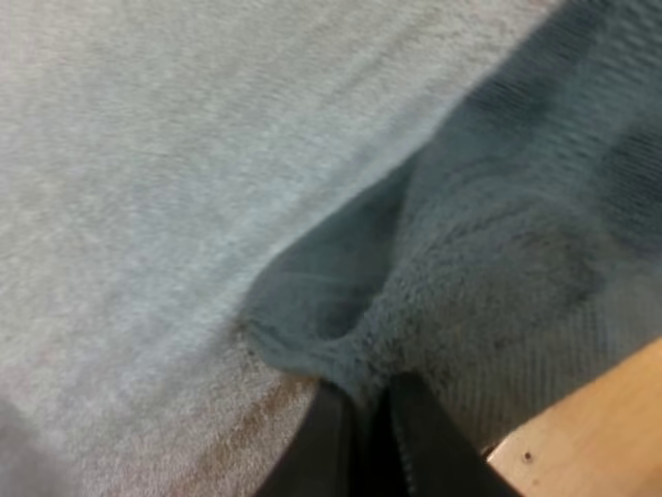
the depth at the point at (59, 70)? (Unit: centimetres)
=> 39.0
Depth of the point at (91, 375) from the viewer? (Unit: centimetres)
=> 35.2
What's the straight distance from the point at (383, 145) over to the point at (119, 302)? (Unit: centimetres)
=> 18.3
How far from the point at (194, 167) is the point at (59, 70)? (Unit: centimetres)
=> 10.4
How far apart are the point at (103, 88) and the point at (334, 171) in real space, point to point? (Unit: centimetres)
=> 15.0
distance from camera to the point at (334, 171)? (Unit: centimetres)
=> 38.7
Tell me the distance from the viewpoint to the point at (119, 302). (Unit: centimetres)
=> 36.2
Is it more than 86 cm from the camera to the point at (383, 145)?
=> Nope
